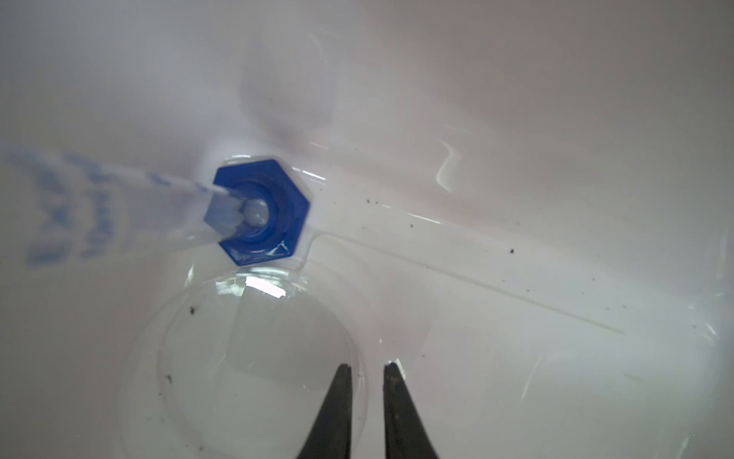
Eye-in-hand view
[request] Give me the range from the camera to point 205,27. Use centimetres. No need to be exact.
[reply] 11 cm
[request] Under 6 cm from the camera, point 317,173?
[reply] nope
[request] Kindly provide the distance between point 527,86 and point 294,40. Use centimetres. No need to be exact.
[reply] 11 cm
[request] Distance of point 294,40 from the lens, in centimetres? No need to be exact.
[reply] 11 cm
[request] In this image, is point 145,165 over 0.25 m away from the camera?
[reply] nope
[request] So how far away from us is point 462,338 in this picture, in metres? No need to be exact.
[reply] 0.13 m
